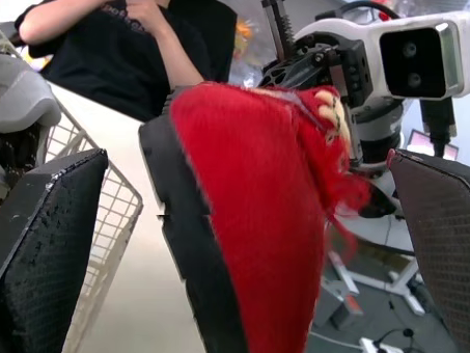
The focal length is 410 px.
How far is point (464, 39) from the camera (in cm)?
21.6
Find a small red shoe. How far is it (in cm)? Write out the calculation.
Pixel: (251, 178)
Edge pixels: (225, 85), (306, 336)
Span in pixels = sqrt((306 - 225)^2 + (336 - 85)^2) = 264 px
Physical span ≈ 7.8 cm
Distance = focal length * physical span / span in pixels = 410 * 7.8 / 264 = 12.1 cm
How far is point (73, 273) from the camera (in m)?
0.080
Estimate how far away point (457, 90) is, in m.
0.223
